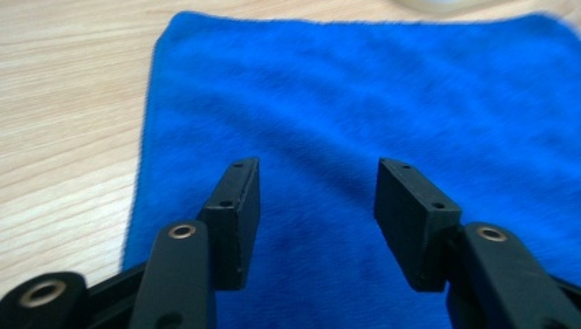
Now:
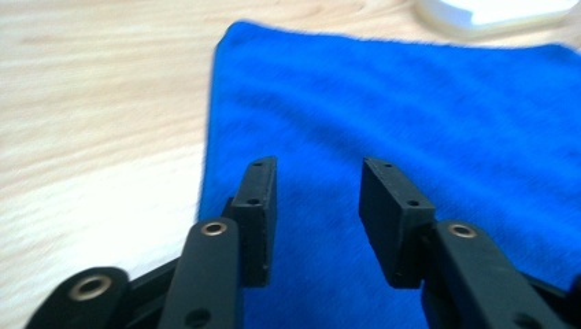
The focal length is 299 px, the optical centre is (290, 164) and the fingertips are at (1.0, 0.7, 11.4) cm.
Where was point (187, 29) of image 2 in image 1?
[125, 25]
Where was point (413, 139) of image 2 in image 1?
[372, 136]
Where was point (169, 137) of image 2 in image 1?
[98, 155]
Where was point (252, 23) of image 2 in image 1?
[198, 14]
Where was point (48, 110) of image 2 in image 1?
out of view
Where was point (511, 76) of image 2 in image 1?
[490, 55]
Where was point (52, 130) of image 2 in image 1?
out of view
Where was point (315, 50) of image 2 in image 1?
[269, 39]
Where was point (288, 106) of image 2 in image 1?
[235, 108]
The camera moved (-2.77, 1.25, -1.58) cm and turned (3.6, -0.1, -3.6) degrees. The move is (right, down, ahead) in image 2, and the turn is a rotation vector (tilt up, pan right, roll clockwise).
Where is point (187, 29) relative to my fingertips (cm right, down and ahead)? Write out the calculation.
Match in image 1: (125, 25)
Lens distortion: small
Without the rotation = (125, 25) rotated by (-3.6, 0.1, 3.6) degrees = (138, 38)
Shift in x = 138 - 187 = -49 px
Pixels from centre = 138 - 290 = -152 px
Depth = (focal length * move right - pixels from centre * move ahead) / shift = (299 * (-2.77) - (-152) * (-1.58)) / (-49) = (-828.23 - 240.16) / (-49) = -1068.39 / (-49) = 21.8 cm
Right of the camera ≈ -7.7 cm
Down from the camera ≈ -10.0 cm
Offset = (right, down, depth) - fingertips = (-7.7, -10.0, 21.8) - (1.0, 0.7, 11.4) = (-8.7, -10.7, 10.4) cm
Would closing now pinch that exact spot? no
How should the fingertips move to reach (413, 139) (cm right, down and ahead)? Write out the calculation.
Match in image 1: (372, 136)
Lens distortion: small
Without the rotation = (372, 136) rotated by (-3.6, 0.1, 3.6) degrees = (373, 160)
Shift in x = 373 - 413 = -40 px
Pixels from centre = 373 - 290 = 83 px
Depth = (focal length * move right - pixels from centre * move ahead) / shift = (299 * (-2.77) - 83 * (-1.58)) / (-40) = (-828.23 - (-131.14)) / (-40) = -697.09 / (-40) = 17.4 cm
Right of the camera = (x - centre x) * depth / focal length = (413 - 290) * 17.4 / 299 = 7.2 cm
Down from the camera = (y - centre y) * depth / focal length = (139 - 164) * 17.4 / 299 = -1.5 cm
Offset = (right, down, depth) - fingertips = (7.2, -1.5, 17.4) - (1.0, 0.7, 11.4) = (6.2, -2.2, 6.0) cm
Would closing now pinch that exact spot? no
